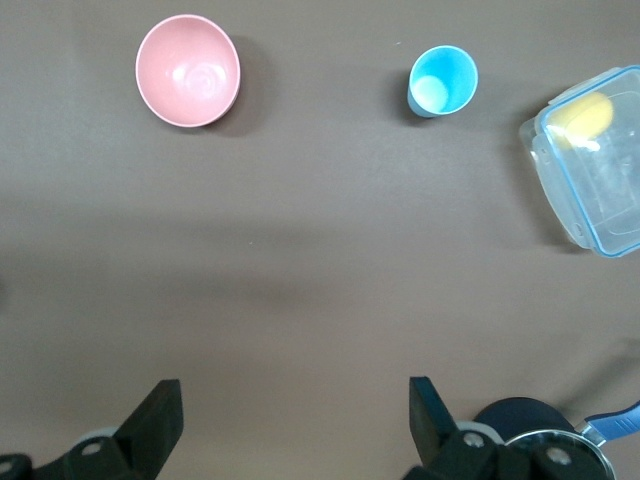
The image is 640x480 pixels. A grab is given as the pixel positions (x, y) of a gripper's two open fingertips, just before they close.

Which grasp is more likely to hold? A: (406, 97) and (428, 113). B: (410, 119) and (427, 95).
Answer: B

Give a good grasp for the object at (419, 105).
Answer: [[409, 113], [424, 97]]

